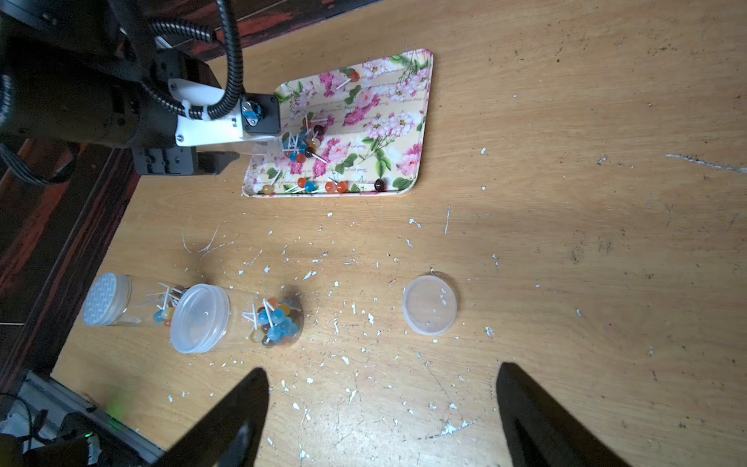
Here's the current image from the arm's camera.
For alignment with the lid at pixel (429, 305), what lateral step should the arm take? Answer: 50 millimeters to the right, more or less.
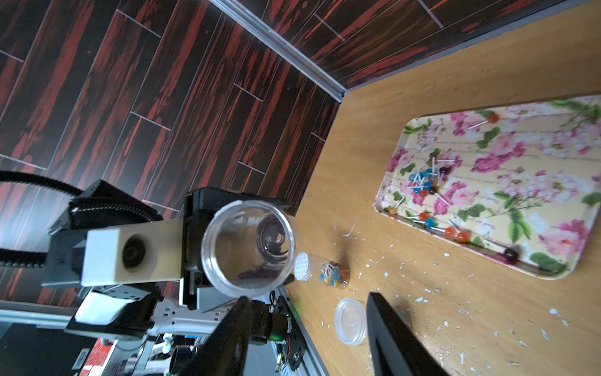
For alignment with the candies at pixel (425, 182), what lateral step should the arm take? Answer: 228 millimeters to the right, more or less.
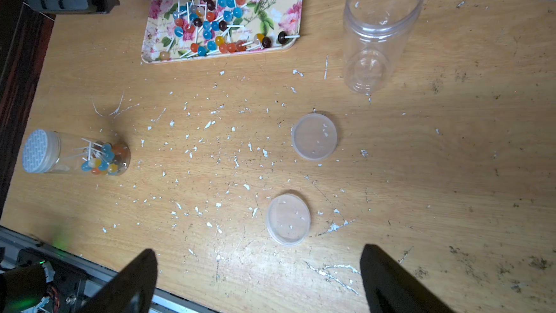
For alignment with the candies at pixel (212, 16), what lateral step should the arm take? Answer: 77 millimeters to the left, more or less.
